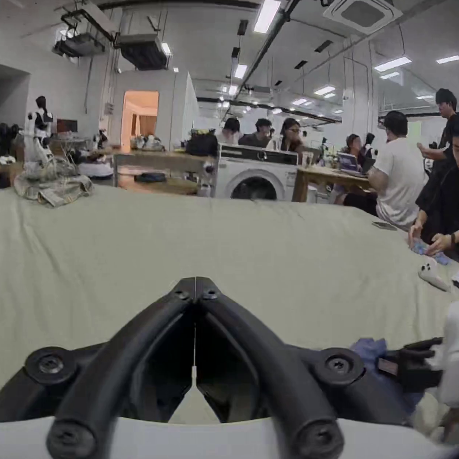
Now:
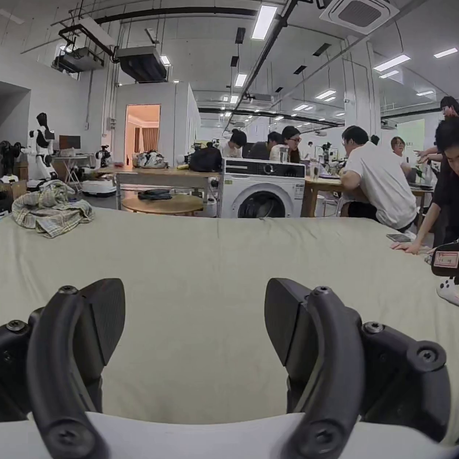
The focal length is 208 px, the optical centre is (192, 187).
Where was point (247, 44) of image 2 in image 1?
[249, 36]
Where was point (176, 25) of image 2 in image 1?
[178, 14]
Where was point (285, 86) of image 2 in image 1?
[285, 79]
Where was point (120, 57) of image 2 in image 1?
[120, 44]
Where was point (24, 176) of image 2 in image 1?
[21, 158]
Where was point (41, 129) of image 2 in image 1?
[40, 112]
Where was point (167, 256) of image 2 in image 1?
[164, 225]
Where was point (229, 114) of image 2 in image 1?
[227, 105]
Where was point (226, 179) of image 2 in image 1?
[220, 164]
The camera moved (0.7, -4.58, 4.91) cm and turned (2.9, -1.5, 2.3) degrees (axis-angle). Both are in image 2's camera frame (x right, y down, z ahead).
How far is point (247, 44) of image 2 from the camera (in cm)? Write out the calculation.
Match in image 1: (249, 36)
Lens distortion: too large to triangulate
Depth by eye ≈ 633.3 cm
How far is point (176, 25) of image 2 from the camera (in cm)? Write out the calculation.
Match in image 1: (178, 14)
Lens distortion: too large to triangulate
Depth by eye ≈ 537.1 cm
